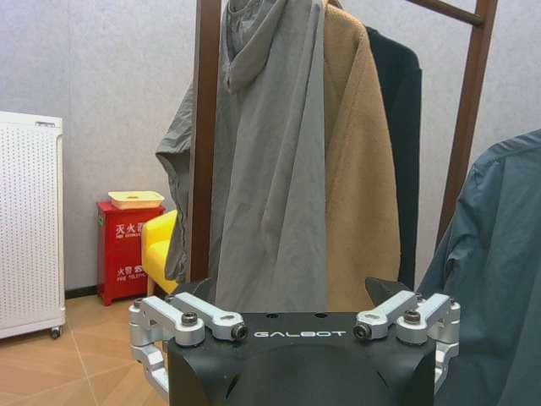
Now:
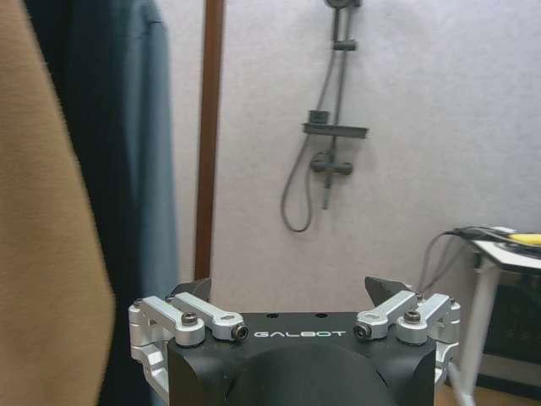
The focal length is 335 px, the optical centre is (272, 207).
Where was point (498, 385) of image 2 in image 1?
out of view
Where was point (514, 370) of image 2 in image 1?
out of view
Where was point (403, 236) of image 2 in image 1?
out of view
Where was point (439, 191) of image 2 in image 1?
out of view
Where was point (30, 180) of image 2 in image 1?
[394, 194]
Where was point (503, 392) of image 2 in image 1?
out of view
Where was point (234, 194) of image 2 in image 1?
hidden
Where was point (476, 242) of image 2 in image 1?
out of view
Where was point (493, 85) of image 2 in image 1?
out of view
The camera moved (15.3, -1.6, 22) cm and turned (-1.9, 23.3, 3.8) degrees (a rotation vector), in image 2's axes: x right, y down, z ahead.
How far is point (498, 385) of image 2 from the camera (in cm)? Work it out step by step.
Match in image 1: out of view, so can't triangulate
Depth ~ 152.8 cm
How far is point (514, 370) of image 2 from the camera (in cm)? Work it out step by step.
Match in image 1: out of view, so can't triangulate
Depth ~ 151.0 cm
